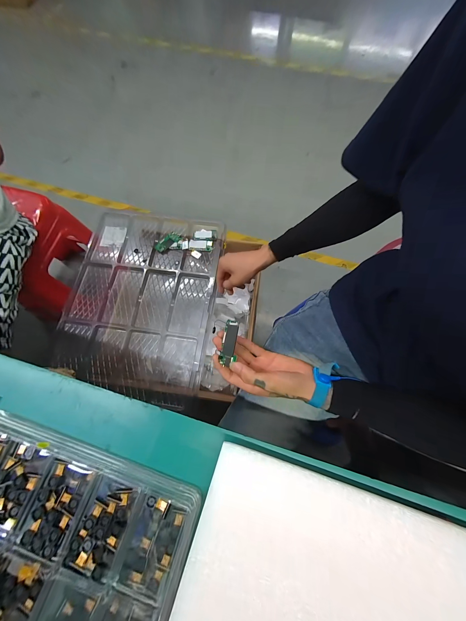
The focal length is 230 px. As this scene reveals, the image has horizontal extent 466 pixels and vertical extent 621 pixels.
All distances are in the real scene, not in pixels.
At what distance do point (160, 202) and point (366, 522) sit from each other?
1.61 metres

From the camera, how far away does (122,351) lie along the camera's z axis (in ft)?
1.91

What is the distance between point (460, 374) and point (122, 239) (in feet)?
2.57

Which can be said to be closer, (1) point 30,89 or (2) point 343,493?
(2) point 343,493

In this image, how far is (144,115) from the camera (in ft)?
5.39

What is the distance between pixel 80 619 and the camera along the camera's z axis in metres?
0.16

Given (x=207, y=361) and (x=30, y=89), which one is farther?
(x=30, y=89)

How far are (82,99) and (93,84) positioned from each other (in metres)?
0.12

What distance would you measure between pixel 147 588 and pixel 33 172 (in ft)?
6.22

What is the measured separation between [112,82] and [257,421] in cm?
224.6

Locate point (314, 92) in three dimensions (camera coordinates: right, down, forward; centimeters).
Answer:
(50.9, -136.2, 141.3)

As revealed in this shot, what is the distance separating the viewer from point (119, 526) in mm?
172

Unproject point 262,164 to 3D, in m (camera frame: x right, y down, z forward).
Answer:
(0.198, -0.967, 1.498)

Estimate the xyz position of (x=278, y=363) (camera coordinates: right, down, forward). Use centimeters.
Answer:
(7.4, 8.7, 37.0)

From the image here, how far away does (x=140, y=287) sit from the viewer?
64.3cm

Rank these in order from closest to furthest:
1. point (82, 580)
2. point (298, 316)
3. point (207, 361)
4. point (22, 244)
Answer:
1. point (82, 580)
2. point (298, 316)
3. point (22, 244)
4. point (207, 361)

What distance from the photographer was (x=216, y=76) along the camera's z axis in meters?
1.40

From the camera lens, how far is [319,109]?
1.45 meters

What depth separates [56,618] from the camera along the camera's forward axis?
0.527 feet

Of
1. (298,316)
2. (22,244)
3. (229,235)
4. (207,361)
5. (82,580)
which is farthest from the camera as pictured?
(229,235)

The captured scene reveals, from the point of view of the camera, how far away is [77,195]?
118.6 cm

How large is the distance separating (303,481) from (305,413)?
7.97 inches
